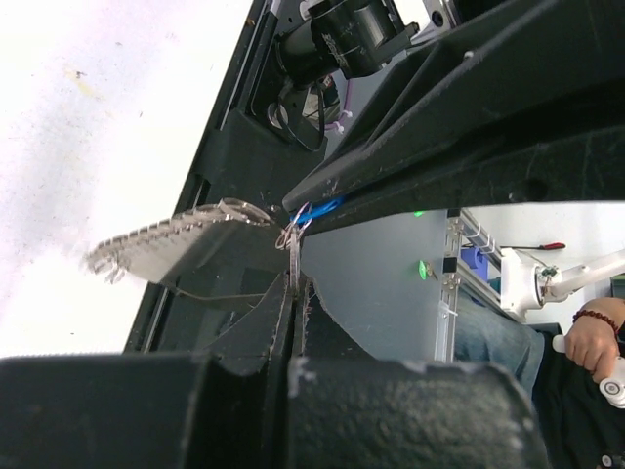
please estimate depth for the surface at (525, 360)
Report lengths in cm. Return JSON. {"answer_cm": 90.8}
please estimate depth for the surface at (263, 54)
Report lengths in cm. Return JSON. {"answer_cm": 42.6}
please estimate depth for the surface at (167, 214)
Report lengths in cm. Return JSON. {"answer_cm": 33.0}
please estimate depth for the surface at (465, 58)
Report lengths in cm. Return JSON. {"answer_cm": 12.6}
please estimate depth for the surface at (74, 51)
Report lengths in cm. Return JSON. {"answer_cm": 28.6}
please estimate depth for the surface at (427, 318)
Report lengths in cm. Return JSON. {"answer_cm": 66.6}
